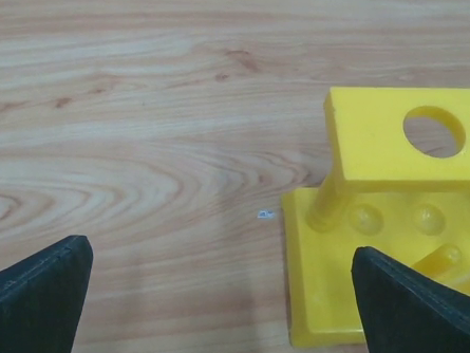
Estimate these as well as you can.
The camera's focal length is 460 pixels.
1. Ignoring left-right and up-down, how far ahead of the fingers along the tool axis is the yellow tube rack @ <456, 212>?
Estimated 61 millimeters.
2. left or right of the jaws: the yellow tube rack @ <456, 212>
For the yellow tube rack @ <456, 212>, it's right.
